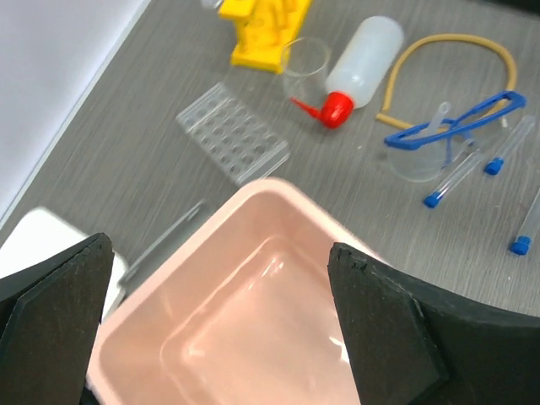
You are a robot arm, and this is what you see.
Prompt: With image x growing to the right, if the target is the blue cap at pixel x=521, y=245 and the gripper is at the squeeze bottle at pixel x=369, y=54, is the error (target x minus gripper x) positive or negative?
1. positive 2. negative
Response: 1.

Prompt: Which way should the camera pan to bring the squeeze bottle at pixel x=369, y=54 to the middle of the frame: left or right?
1. right 2. left
Response: 1.

Prompt: Which side of the blue cap at pixel x=521, y=245 do I put my fingers on to slide it closer to the gripper, left or right, in the camera view?
1. left 2. right
Response: 2.

Prompt: Ranking the objects by how close they appear to the image's bottom edge, closest first, does the squeeze bottle at pixel x=369, y=54 rank above the blue cap at pixel x=521, y=245?
1. no 2. yes
Response: 1.

